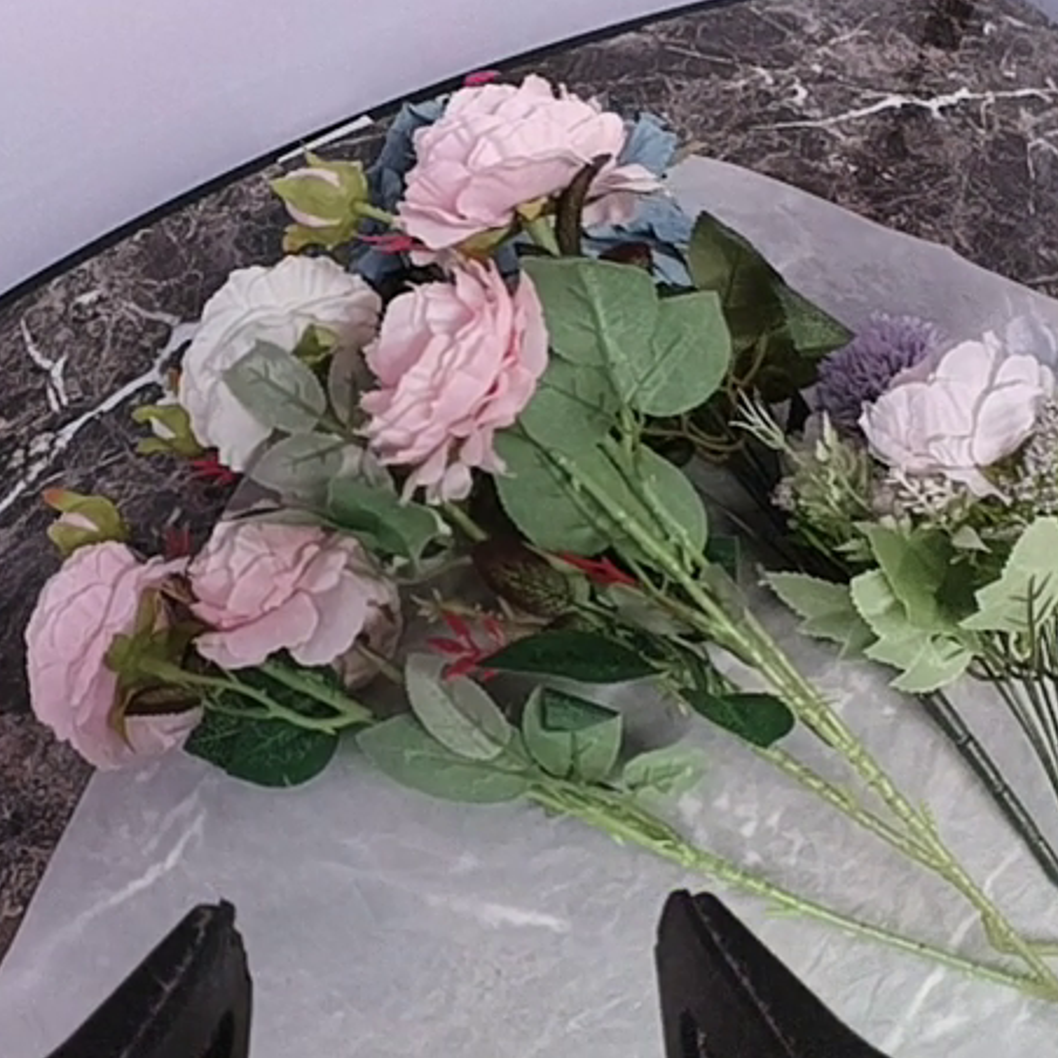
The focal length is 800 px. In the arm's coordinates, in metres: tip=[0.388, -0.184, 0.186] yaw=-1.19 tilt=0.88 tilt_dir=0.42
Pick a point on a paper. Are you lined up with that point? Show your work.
Paper: at (427, 935)
Going straight down, the gripper lands at: (480, 907)
Error right in the picture ≈ -0.018 m
Error up in the picture ≈ -0.010 m
Picture right, in the arm's axes = (cos(yaw), sin(yaw)) = (cos(-1.19), sin(-1.19)) = (0.372, -0.928)
Picture up, in the arm's axes = (-sin(yaw), cos(yaw)) = (0.928, 0.372)
Move = error right * picture right + error up * picture up = -0.018 * (0.372, -0.928) + (-0.010) * (0.928, 0.372) = (-0.016, 0.013) m
New position = tip + move = (0.388, -0.184) + (-0.016, 0.013) = (0.372, -0.171) m
Distance to move = sqrt((-0.016)^2 + 0.013^2) = 0.021 m
Lined up (within 0.02 m)? 0.021 >= 0.02, so no
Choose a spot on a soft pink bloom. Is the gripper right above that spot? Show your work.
Soft pink bloom: at (459, 359)
Going straight down, the gripper lands at: (480, 907)
Error right in the picture ≈ 0.000 m
Error up in the picture ≈ 0.132 m
Picture right, in the arm's axes = (cos(yaw), sin(yaw)) = (cos(-1.19), sin(-1.19)) = (0.372, -0.928)
Picture up, in the arm's axes = (-sin(yaw), cos(yaw)) = (0.928, 0.372)
Move = error right * picture right + error up * picture up = 0.000 * (0.372, -0.928) + 0.132 * (0.928, 0.372) = (0.122, 0.049) m
New position = tip + move = (0.388, -0.184) + (0.122, 0.049) = (0.510, -0.135) m
Distance to move = sqrt(0.122^2 + 0.049^2) = 0.131 m
Lined up (within 0.02 m)? 0.131 >= 0.02, so no
